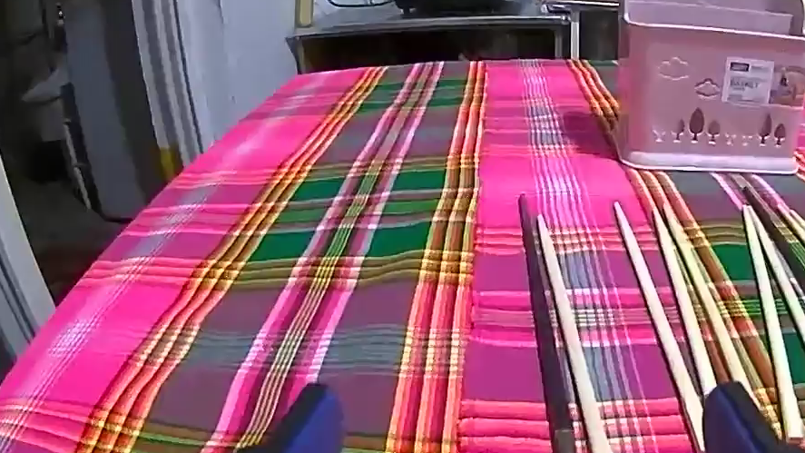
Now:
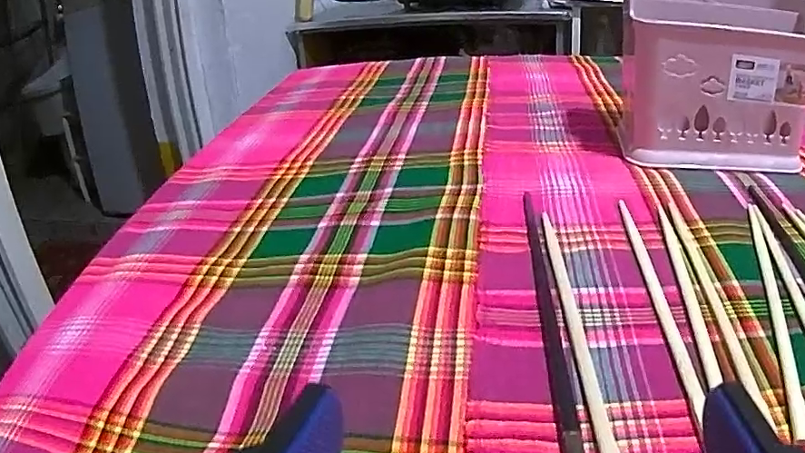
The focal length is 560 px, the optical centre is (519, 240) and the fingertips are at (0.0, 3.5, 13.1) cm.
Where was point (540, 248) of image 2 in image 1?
[535, 250]
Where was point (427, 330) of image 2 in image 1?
[422, 331]
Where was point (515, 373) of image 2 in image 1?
[509, 373]
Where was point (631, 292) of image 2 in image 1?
[624, 293]
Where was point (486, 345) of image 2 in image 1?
[480, 345]
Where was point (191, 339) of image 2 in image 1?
[190, 340]
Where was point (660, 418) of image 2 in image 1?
[652, 417]
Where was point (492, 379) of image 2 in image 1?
[486, 379]
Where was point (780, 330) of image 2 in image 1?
[773, 330]
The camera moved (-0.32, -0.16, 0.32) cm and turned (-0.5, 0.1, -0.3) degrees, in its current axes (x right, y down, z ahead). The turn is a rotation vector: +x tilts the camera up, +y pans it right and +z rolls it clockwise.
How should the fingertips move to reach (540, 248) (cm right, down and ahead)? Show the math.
Same point in image 1: (535, 250)
Lens distortion: small
Corrected for the turn = (535, 250) rotated by (0.5, -0.1, 0.3) degrees = (534, 245)
Parallax in x = 534 - 540 = -6 px, too small to triangulate
Estimated depth ~ 30.4 cm
Right of the camera = (x - centre x) * depth / focal length = (540 - 519) * 30.4 / 560 = 1.1 cm
Down from the camera = (y - centre y) * depth / focal length = (248 - 240) * 30.4 / 560 = 0.4 cm
From the fingertips = (right, down, depth) - fingertips = (1.1, 0.4, 30.4) - (0.0, 3.5, 13.1) = (1.1, -3.1, 17.3) cm
Between the fingers? no
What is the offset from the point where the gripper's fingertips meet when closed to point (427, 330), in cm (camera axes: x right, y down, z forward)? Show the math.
Same point in image 1: (422, 331)
Lens distortion: small
Corrected for the turn = (422, 331) rotated by (0.5, -0.1, 0.3) degrees = (421, 326)
Parallax in x = 421 - 427 = -6 px, too small to triangulate
Estimated depth ~ 24.7 cm
Right of the camera ~ -4.2 cm
Down from the camera ~ 4.1 cm
From the fingertips = (right, down, depth) - fingertips = (-4.2, 4.1, 24.7) - (0.0, 3.5, 13.1) = (-4.2, 0.6, 11.6) cm
Between the fingers? no
